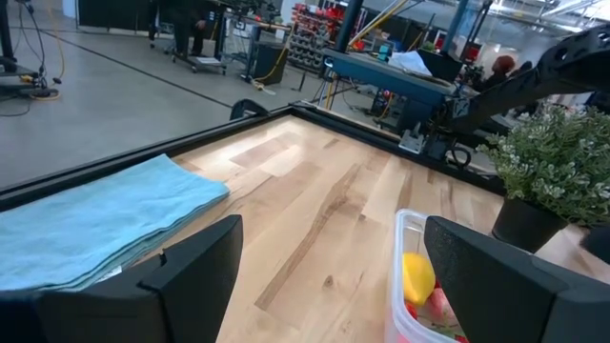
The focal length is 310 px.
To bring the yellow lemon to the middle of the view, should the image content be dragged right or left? Left.
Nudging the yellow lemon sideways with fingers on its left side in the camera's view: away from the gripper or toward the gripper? Away from the gripper.
